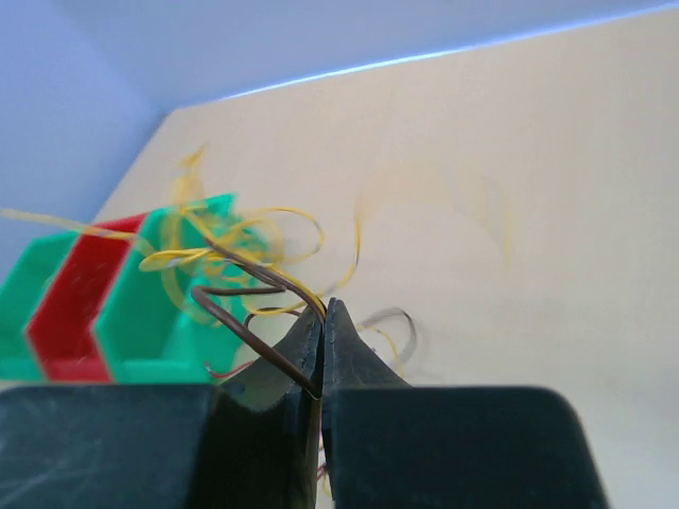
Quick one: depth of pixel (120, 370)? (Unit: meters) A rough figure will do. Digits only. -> 0.39
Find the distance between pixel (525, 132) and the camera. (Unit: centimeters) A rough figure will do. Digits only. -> 39
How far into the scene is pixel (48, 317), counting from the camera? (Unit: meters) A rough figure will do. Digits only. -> 0.46
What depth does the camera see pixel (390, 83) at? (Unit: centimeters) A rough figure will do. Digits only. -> 53
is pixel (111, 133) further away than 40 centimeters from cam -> yes
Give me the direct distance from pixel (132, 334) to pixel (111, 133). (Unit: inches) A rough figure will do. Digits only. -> 20
